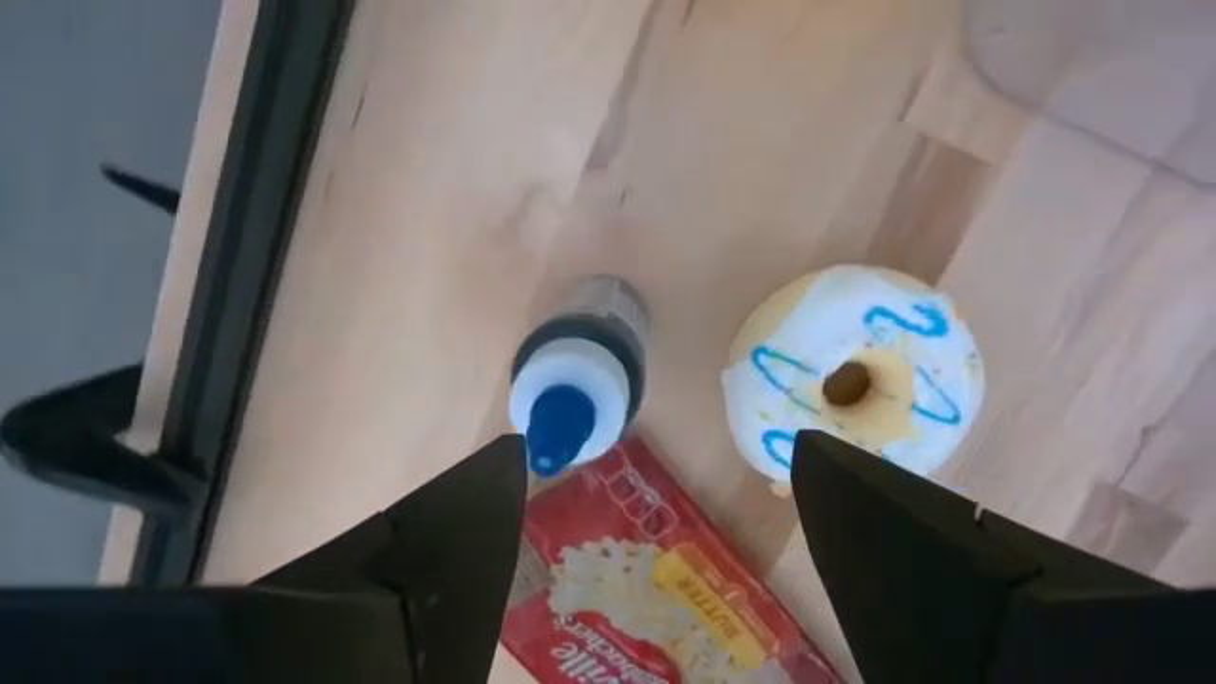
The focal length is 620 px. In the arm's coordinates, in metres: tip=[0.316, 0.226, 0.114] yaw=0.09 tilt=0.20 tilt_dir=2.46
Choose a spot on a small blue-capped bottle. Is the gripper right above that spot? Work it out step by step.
Small blue-capped bottle: pixel (570, 390)
Where the gripper would land: (689, 330)
Offset right in the picture ≈ -0.023 m
Offset up in the picture ≈ 0.005 m (measured parallel to the ground, though from here the point appears below the landing spot)
Picture right, in the arm's axes = (cos(yaw), sin(yaw)) = (cos(0.09), sin(0.09)) = (0.996, 0.090)
Picture up, in the arm's axes = (-sin(yaw), cos(yaw)) = (-0.090, 0.996)
Move = offset right · picture right + offset up · picture up = -0.023 · (0.996, 0.090) + 0.005 · (-0.090, 0.996) = (-0.023, 0.003) m
Target = tip + move = (0.316, 0.226) + (-0.023, 0.003) = (0.293, 0.229) m
Distance to move = √((-0.023)² + 0.003²) = 0.023 m
Lined up (within 0.02 m)? 0.023 ≥ 0.02, so no
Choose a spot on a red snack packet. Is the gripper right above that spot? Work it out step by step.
Red snack packet: pixel (665, 599)
Where the gripper would land: (689, 330)
Offset right in the picture ≈ -0.007 m
Offset up in the picture ≈ -0.107 m
Picture right, in the arm's axes = (cos(yaw), sin(yaw)) = (cos(0.09), sin(0.09)) = (0.996, 0.090)
Picture up, in the arm's axes = (-sin(yaw), cos(yaw)) = (-0.090, 0.996)
Move = offset right · picture right + offset up · picture up = -0.007 · (0.996, 0.090) + (-0.107) · (-0.090, 0.996) = (0.003, -0.107) m
Target = tip + move = (0.316, 0.226) + (0.003, -0.107) = (0.319, 0.119) m
Distance to move = √(0.003² + (-0.107)²) = 0.107 m
Lined up (within 0.02 m)? 0.107 ≥ 0.02, so no
